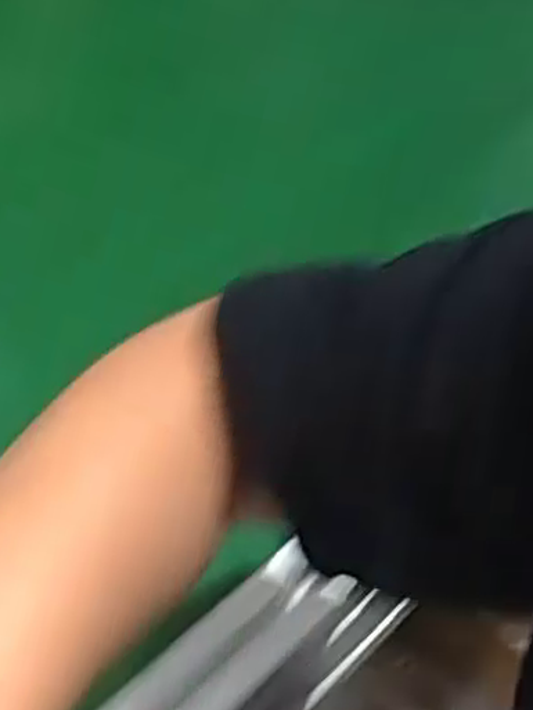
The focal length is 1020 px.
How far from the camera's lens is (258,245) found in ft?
3.089

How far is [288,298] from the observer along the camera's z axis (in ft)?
1.037

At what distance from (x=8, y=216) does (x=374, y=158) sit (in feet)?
1.063

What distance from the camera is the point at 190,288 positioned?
0.968m

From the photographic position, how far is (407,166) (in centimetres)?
82.5

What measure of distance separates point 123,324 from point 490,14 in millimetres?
418

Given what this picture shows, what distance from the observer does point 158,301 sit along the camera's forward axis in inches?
38.17

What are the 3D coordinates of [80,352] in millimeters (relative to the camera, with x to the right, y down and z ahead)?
(-175, -1, 978)

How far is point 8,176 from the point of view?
0.906 m

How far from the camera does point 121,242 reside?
3.101ft

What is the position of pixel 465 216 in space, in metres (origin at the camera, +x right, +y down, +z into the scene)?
(0.165, -0.113, 0.859)

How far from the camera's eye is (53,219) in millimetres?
926

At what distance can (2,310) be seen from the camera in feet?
3.090

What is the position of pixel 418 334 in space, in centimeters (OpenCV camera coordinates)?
(4.1, -0.5, 27.4)

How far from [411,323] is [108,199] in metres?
0.688
